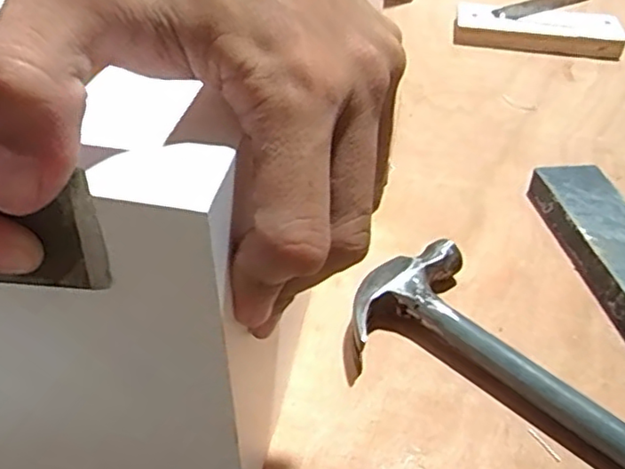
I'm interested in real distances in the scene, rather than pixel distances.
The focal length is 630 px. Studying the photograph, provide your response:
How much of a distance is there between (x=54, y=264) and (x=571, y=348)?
29.0cm

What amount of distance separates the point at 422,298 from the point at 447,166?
0.19 metres

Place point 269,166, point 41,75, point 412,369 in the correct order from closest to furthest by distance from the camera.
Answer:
point 41,75 < point 269,166 < point 412,369

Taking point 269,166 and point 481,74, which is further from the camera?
point 481,74

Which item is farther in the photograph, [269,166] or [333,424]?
[333,424]

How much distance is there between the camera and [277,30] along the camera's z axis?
0.17 m

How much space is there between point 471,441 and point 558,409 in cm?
4.6

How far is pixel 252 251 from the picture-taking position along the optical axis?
0.568ft

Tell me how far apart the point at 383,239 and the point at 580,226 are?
13.1cm

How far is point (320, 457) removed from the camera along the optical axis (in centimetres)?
29.5

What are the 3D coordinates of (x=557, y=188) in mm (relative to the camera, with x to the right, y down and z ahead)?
(178, -33, 449)

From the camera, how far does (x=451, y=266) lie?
38.3cm

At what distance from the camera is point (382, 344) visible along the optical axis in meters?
0.35

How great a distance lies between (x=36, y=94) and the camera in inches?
5.45

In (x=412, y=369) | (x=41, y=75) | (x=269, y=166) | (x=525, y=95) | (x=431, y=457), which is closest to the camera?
(x=41, y=75)

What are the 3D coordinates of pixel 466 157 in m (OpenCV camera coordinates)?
(0.130, -0.065, 0.525)

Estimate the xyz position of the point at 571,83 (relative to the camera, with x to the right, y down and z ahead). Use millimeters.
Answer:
(270, -158, 644)

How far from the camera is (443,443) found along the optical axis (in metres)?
0.30

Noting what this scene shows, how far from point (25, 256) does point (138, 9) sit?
68 mm

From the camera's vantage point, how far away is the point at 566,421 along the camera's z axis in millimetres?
301

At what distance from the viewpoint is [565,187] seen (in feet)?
1.47

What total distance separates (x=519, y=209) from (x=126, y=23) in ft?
1.19

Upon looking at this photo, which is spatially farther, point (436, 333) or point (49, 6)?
point (436, 333)
